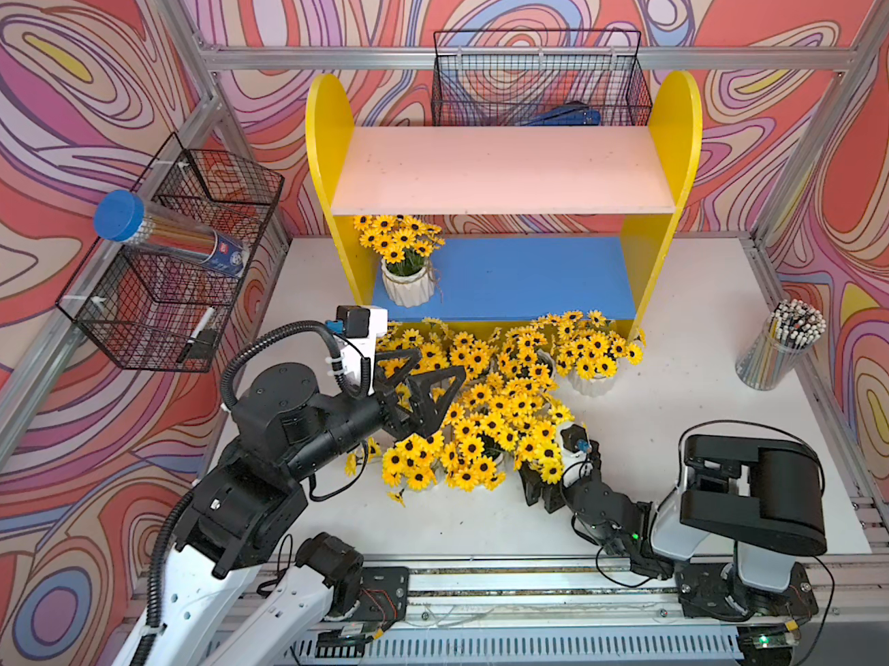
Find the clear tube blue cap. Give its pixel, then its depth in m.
(122, 216), 0.639 m
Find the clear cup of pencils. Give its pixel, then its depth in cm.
(790, 330), 83.8 cm
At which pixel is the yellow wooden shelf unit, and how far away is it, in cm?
(644, 173), 74.4 cm
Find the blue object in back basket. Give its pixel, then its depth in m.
(577, 114), 0.902 m
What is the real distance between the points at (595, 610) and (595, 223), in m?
0.82
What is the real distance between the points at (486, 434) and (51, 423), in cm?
55.8
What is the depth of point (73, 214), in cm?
65.2
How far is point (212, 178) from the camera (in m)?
0.98
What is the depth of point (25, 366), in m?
0.57
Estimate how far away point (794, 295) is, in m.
1.14
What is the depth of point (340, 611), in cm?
66.7
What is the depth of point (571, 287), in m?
0.94
